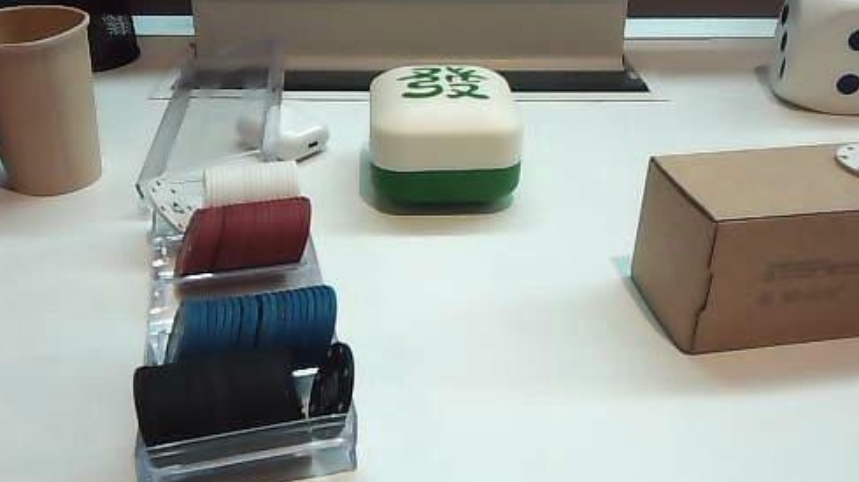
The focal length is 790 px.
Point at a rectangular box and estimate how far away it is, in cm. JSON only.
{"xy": [766, 246], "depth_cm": 32.5}
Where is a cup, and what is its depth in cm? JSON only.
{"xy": [27, 62], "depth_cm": 41.8}
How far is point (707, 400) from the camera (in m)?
0.32
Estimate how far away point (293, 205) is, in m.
0.37
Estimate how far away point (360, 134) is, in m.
0.55
